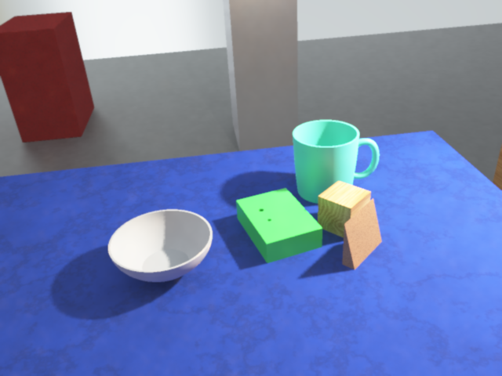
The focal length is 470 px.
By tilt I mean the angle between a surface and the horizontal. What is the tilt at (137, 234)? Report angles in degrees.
55°.
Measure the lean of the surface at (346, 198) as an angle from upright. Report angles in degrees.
90°.
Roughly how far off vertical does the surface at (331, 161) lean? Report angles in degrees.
3°.
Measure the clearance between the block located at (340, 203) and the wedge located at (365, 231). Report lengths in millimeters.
18 mm.
